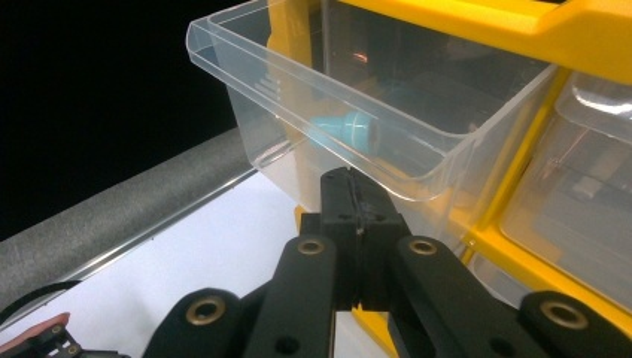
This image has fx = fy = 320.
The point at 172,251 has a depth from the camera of 0.403m.
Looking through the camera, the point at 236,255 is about 0.390m away.
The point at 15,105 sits 0.897m from the camera.
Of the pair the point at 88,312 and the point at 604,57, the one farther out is the point at 88,312.
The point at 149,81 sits 1.081m from the camera.
